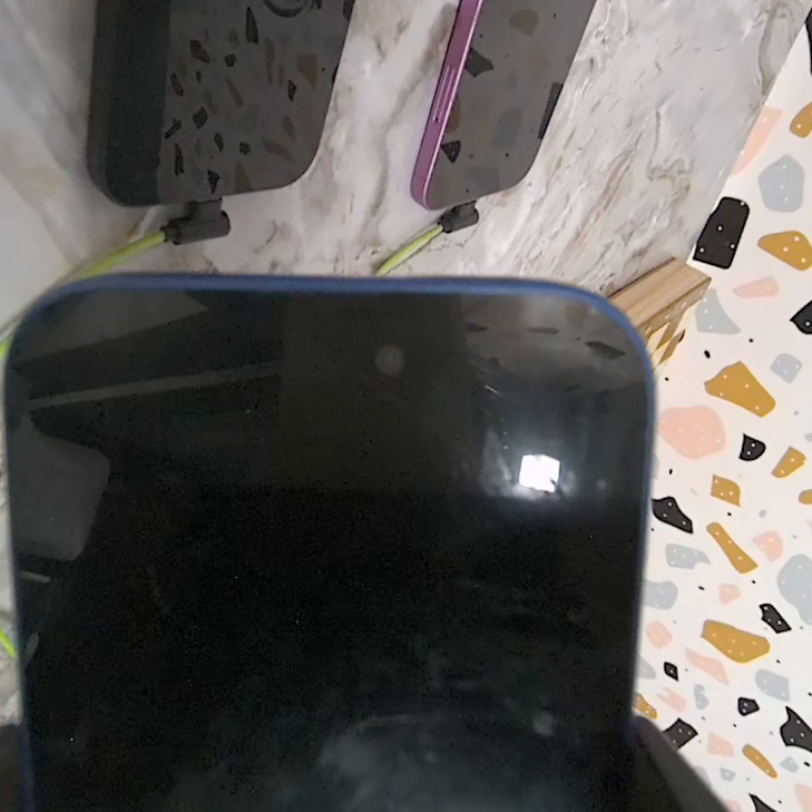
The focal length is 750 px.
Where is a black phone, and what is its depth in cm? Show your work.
Position in the image: (331, 480)
Endpoints: (17, 628), (637, 628)
Apparent size = 637 − 17 = 620 px
Actual size ≈ 6.3 cm
Depth = focal length × actual size / apparent size = 750 × 6.3 / 620 = 7.6 cm
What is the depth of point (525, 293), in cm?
7.3
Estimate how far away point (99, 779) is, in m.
0.078
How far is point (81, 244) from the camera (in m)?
0.194
